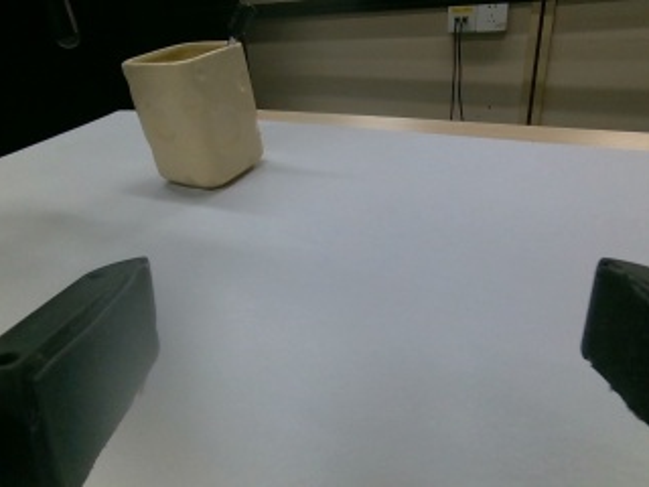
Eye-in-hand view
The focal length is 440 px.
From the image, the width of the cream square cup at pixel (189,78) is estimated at 9cm.
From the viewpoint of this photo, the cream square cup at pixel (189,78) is 33cm away.
